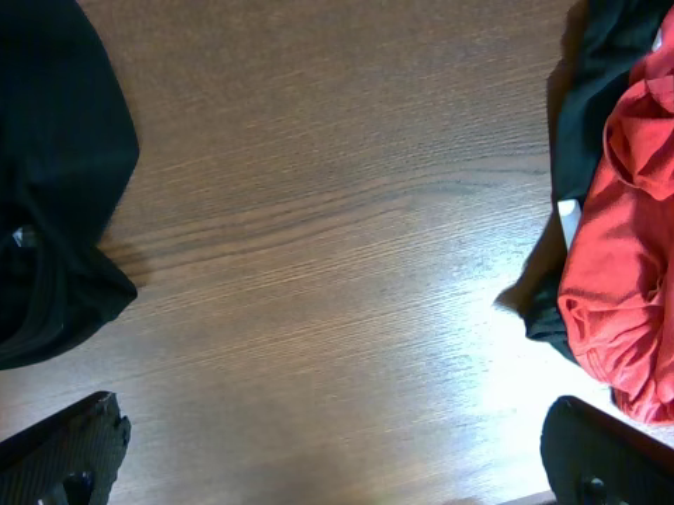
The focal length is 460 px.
<question>From where this photo was taken, how far away is point (313,484)?
1: 19 cm
2: 5 cm
3: 39 cm
4: 9 cm</question>
<answer>3: 39 cm</answer>
<question>From where this photo was taken, how far away is point (4,264)?
1: 51 cm
2: 17 cm
3: 29 cm</question>
<answer>3: 29 cm</answer>
<question>From where this photo was taken, how far away is point (13,380)?
1: 21 cm
2: 33 cm
3: 9 cm
4: 13 cm</question>
<answer>2: 33 cm</answer>
<question>From where this photo was taken, how far away is point (428,119)?
1: 30 cm
2: 85 cm
3: 50 cm</question>
<answer>1: 30 cm</answer>
<question>From where this photo was taken, how far away is point (325,122)?
1: 48 cm
2: 29 cm</question>
<answer>2: 29 cm</answer>
<question>From where this photo was taken, how far away is point (416,121)?
1: 13 cm
2: 45 cm
3: 30 cm
4: 19 cm</question>
<answer>3: 30 cm</answer>
<question>Tell me how far it is between point (313,484) and point (416,121).
1: 14 cm
2: 31 cm</question>
<answer>2: 31 cm</answer>
